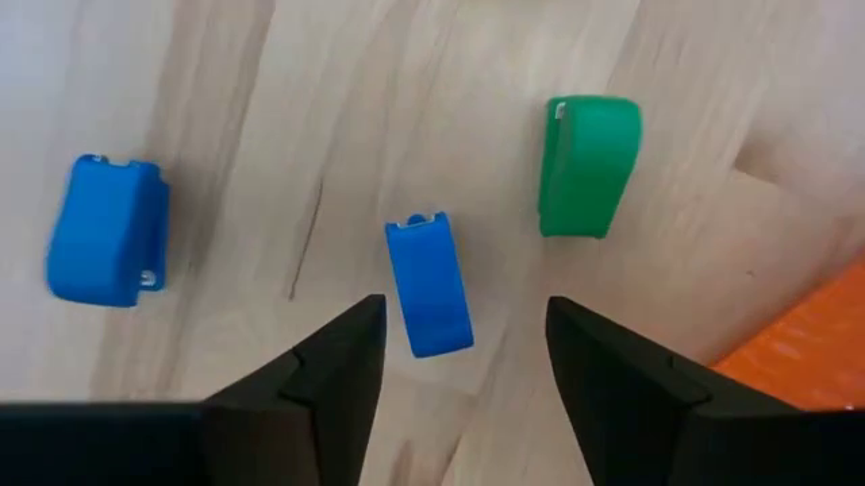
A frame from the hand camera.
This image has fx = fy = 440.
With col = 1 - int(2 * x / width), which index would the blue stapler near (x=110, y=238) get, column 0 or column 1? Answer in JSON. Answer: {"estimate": "column 1"}
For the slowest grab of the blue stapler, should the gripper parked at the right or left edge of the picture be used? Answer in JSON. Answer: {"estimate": "right"}
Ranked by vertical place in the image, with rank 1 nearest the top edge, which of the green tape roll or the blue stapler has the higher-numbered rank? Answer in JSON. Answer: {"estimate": "the blue stapler"}
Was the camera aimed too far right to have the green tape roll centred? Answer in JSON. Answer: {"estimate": "no"}
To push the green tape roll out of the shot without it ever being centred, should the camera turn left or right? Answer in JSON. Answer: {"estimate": "left"}
